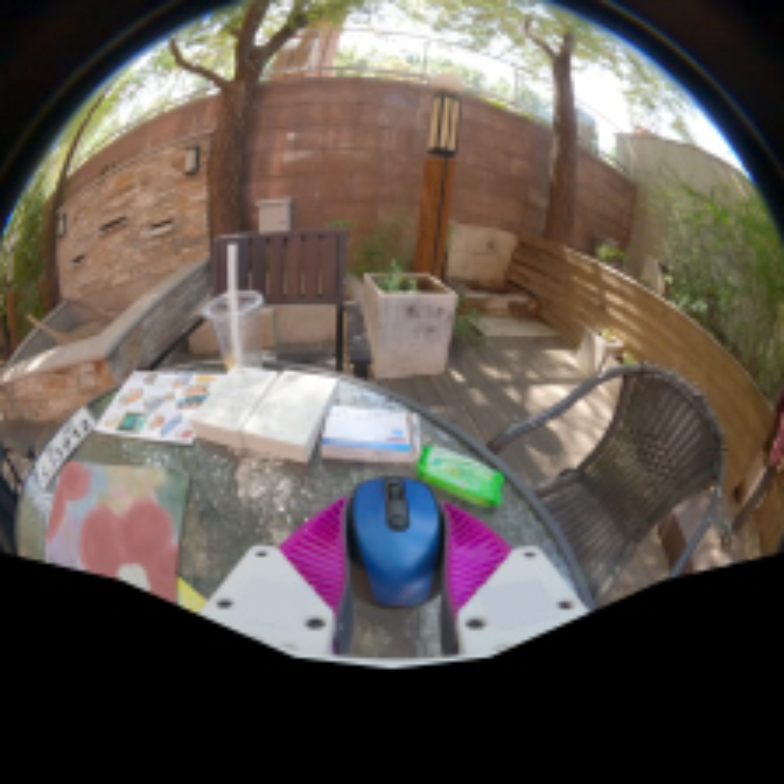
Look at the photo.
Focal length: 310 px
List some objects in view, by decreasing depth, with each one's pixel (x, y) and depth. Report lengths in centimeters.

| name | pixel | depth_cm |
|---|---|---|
| white square planter | [593, 351] | 203.0 |
| white square planter | [411, 334] | 161.0 |
| wooden lamp post | [442, 138] | 142.4 |
| brown wooden chair | [285, 267] | 93.0 |
| clear plastic cup | [250, 302] | 39.2 |
| sticker sheet | [152, 404] | 34.2 |
| open book | [271, 414] | 32.0 |
| green tissue packet | [456, 474] | 29.0 |

